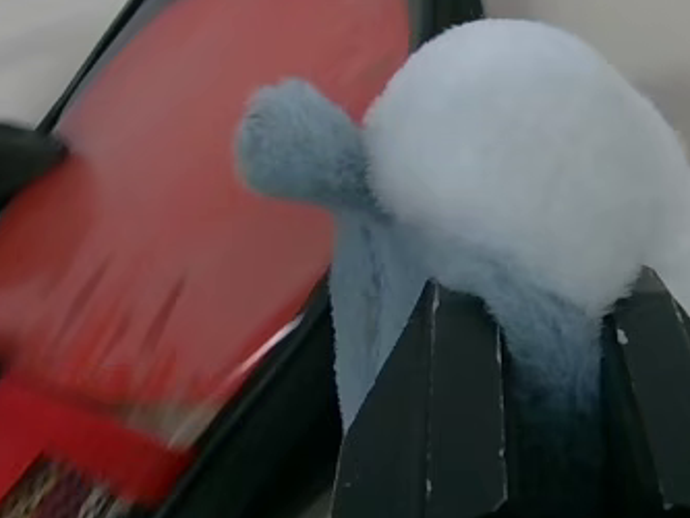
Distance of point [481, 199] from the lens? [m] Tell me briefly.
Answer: 0.075 m, roughly.
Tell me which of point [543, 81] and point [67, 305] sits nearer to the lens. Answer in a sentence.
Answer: Point [543, 81] is nearer.
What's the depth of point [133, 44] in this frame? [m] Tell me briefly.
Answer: Looks like 0.258 m.
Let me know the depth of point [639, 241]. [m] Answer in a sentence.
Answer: The camera is 0.078 m from point [639, 241].
